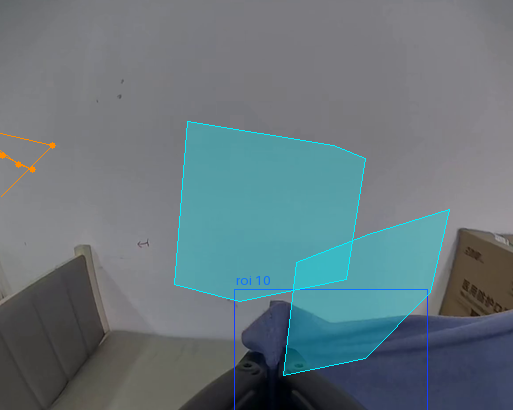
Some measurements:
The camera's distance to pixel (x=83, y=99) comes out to 802 mm.
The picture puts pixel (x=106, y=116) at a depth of 811 mm.
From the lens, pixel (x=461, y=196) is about 808 mm away.
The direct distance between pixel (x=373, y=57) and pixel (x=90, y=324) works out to 1473 mm.
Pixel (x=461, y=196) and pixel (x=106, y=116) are 1427 mm apart.
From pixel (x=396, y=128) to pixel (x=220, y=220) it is 707 mm.
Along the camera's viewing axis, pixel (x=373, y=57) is 756 mm out.
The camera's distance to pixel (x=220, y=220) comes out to 851 mm.
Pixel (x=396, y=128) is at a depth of 788 mm.
